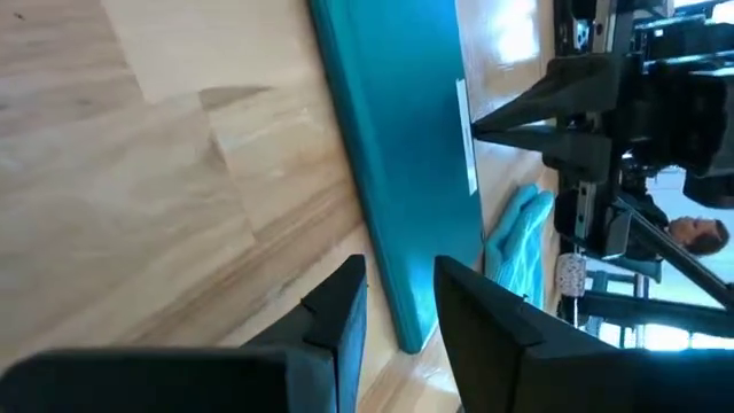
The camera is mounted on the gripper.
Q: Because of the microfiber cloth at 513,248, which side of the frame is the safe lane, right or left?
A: left
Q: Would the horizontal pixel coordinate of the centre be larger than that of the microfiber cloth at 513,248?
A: no
